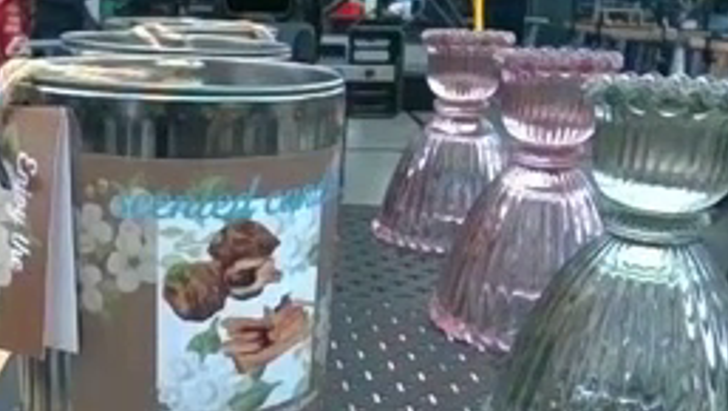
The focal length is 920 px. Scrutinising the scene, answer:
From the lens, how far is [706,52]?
5366 mm

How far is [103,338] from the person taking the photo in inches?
7.29

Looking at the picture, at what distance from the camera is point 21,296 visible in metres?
0.181

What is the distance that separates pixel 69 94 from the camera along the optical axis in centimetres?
17.7

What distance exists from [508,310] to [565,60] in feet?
0.275

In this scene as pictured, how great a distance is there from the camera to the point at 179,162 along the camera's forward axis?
0.583 feet

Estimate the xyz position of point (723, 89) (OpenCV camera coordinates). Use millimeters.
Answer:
(79, -25, 224)

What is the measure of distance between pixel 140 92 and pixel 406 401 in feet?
0.427

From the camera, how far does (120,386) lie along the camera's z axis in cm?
18.7

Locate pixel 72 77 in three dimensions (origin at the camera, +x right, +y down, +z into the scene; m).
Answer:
(-0.058, -0.025, 0.180)

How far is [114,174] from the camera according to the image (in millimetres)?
177

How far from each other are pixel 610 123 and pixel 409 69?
0.396 m

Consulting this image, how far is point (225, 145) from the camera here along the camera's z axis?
181 mm

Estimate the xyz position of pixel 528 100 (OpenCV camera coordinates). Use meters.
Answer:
(0.050, -0.032, 0.308)

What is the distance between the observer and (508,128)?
12.36 inches

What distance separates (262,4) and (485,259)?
12.38 inches

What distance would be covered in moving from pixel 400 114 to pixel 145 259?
0.424 metres

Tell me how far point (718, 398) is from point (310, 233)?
10.0cm
